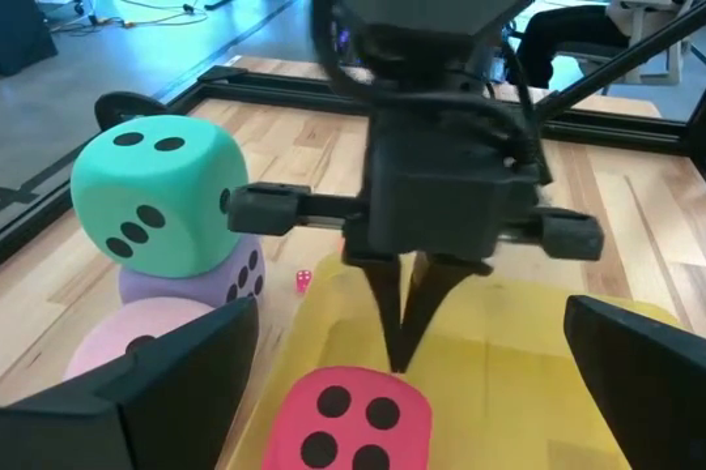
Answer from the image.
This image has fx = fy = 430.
The fingertips will meet the red die located at [351, 418] after a gripper-frame move of 2.5 cm to the left, 10.5 cm down and 7.5 cm forward.
From the end effector fingertips to the purple die located at [220, 281] it is 21.8 cm.
The side of the gripper that the cyan die located at [161, 183] is on is the left.
The cyan die located at [161, 183] sits 23.4 cm from the camera.
